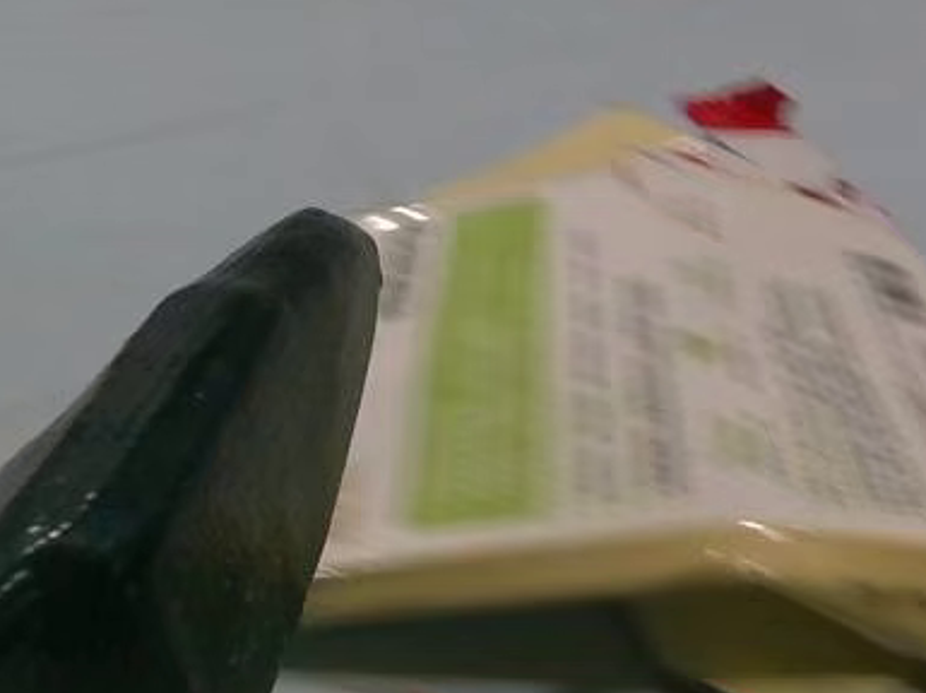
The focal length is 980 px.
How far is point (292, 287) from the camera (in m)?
0.080
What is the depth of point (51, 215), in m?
0.251
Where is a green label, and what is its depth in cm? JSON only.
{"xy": [479, 410], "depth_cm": 16.4}
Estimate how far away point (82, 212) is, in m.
0.253
